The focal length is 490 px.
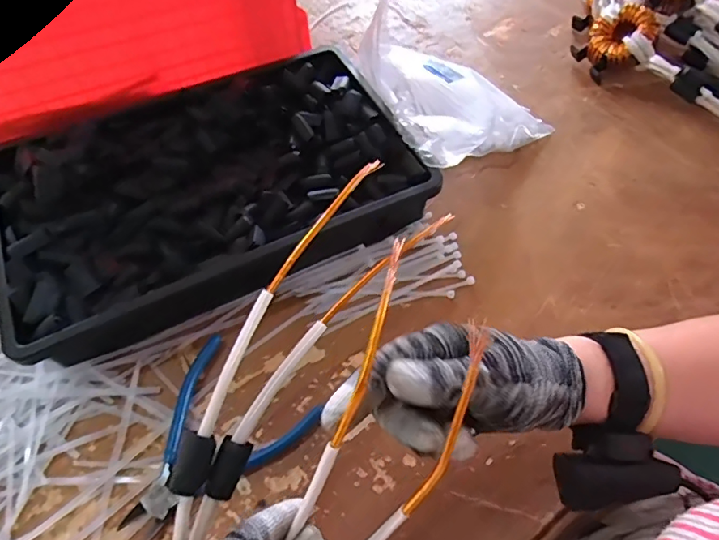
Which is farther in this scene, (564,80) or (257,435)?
(564,80)

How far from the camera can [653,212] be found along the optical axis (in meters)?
0.49

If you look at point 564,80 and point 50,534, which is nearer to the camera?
point 50,534

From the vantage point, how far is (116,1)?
0.50 metres

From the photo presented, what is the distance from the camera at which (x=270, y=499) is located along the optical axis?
0.37 m

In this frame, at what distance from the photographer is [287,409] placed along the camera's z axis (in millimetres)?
401

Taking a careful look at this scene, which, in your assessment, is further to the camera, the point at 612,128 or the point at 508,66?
the point at 508,66

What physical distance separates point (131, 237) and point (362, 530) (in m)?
0.31

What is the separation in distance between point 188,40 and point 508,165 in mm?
375

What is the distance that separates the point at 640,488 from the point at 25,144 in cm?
57.5

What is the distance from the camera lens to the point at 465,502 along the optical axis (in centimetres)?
35.4

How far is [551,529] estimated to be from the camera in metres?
0.35

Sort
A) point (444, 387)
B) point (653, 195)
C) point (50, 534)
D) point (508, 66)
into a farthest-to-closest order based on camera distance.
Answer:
point (508, 66) → point (653, 195) → point (50, 534) → point (444, 387)

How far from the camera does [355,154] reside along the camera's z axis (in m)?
0.50

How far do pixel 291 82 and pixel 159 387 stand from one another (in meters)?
0.33

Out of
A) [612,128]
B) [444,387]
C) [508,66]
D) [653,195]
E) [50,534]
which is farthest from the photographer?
[508,66]

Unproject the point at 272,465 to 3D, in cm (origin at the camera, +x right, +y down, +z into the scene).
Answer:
(-6.5, 14.9, 37.8)

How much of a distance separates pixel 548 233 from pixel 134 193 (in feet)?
1.33

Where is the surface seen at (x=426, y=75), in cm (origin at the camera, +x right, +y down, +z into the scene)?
(7.2, -20.5, 51.0)

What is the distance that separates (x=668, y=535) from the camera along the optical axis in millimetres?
228

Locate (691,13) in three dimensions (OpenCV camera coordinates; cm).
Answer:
(41.3, -31.8, 56.8)

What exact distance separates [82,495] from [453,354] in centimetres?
30.0

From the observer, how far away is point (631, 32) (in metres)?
0.57
